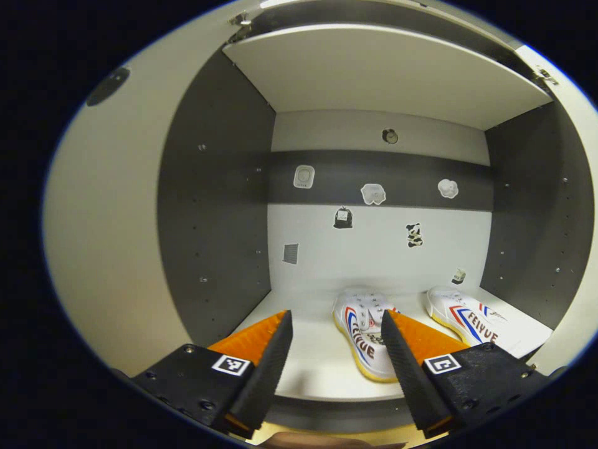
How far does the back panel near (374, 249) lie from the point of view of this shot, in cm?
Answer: 31.3 centimeters.
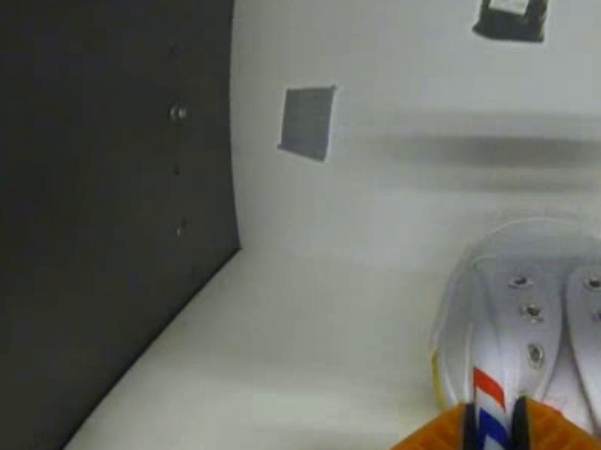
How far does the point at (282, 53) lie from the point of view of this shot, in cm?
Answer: 22.7 centimeters.
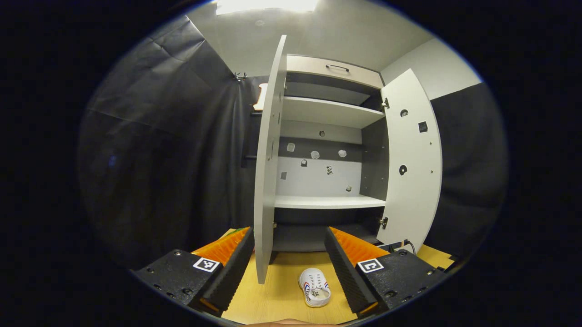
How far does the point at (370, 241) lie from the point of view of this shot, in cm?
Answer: 44.0 centimeters.
